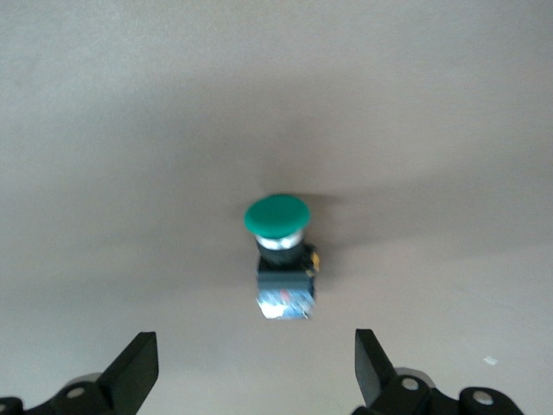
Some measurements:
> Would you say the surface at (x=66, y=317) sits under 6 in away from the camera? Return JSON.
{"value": false}
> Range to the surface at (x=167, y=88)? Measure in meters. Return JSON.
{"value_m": 0.183}
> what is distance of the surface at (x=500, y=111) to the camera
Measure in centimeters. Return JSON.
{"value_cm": 16.9}
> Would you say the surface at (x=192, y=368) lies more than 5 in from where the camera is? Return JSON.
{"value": true}
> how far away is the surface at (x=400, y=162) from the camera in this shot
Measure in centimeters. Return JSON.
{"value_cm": 18.8}
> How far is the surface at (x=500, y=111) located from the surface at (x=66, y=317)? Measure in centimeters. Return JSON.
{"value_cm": 35.0}
